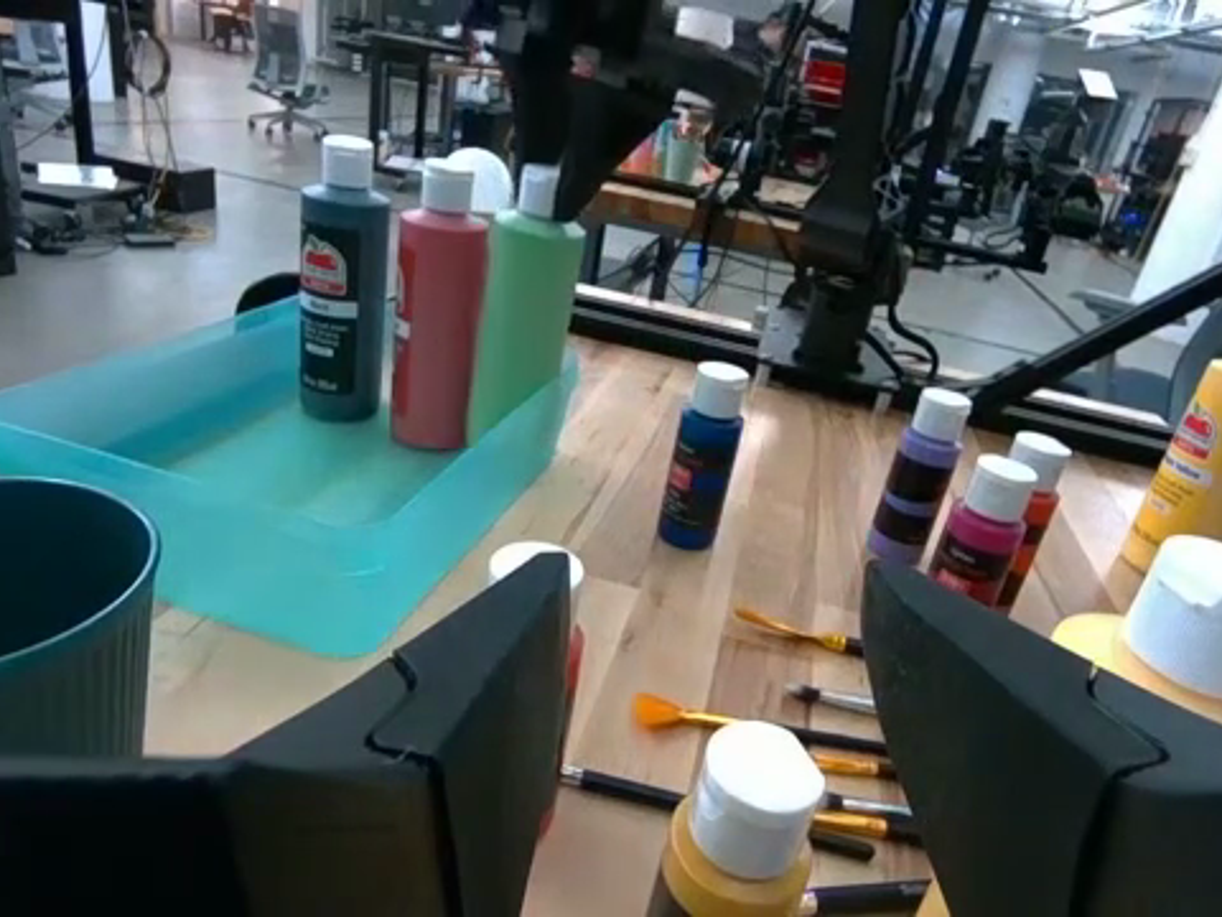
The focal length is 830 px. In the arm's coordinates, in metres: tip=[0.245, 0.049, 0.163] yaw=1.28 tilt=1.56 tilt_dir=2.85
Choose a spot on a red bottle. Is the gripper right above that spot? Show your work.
Red bottle: at (441, 230)
Going straight down, the gripper lands: below the image
Offset right in the image ≈ -0.125 m
Offset up in the image ≈ 0.370 m
Image right, in the arm's axes = (cos(yaw), sin(yaw)) = (cos(1.28), sin(1.28)) = (0.287, 0.958)
Image up, in the arm's axes = (-sin(yaw), cos(yaw)) = (-0.958, 0.287)
Move = offset right · image right + offset up · image up = -0.125 · (0.287, 0.958) + 0.370 · (-0.958, 0.287) = (-0.390, -0.014) m
Target = tip + move = (0.245, 0.049) + (-0.390, -0.014) = (-0.145, 0.035) m
Distance to move = √((-0.390)² + (-0.014)²) = 0.390 m
Lined up (within 0.02 m)? 0.390 ≥ 0.02, so no
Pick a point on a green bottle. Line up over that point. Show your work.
Green bottle: at (535, 245)
Going straight down, the gripper lands: below the image
Offset right in the image ≈ -0.072 m
Offset up in the image ≈ 0.360 m
Image right, in the arm's axes = (cos(yaw), sin(yaw)) = (cos(1.28), sin(1.28)) = (0.287, 0.958)
Image up, in the arm's axes = (-sin(yaw), cos(yaw)) = (-0.958, 0.287)
Move = offset right · image right + offset up · image up = -0.072 · (0.287, 0.958) + 0.360 · (-0.958, 0.287) = (-0.366, 0.034) m
Target = tip + move = (0.245, 0.049) + (-0.366, 0.034) = (-0.121, 0.083) m
Distance to move = √((-0.366)² + 0.034²) = 0.368 m
Lined up before the move (within 0.02 m)? 0.368 ≥ 0.02, so no
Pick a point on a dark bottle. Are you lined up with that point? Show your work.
Dark bottle: at (711, 416)
Going straight down, the gripper lands: below the image
Offset right in the image ≈ 0.033 m
Offset up in the image ≈ 0.316 m
Image right, in the arm's axes = (cos(yaw), sin(yaw)) = (cos(1.28), sin(1.28)) = (0.287, 0.958)
Image up, in the arm's axes = (-sin(yaw), cos(yaw)) = (-0.958, 0.287)
Move = offset right · image right + offset up · image up = 0.033 · (0.287, 0.958) + 0.316 · (-0.958, 0.287) = (-0.293, 0.122) m
Target = tip + move = (0.245, 0.049) + (-0.293, 0.122) = (-0.048, 0.171) m
Distance to move = √((-0.293)² + 0.122²) = 0.317 m
Lined up (within 0.02 m)? 0.317 ≥ 0.02, so no
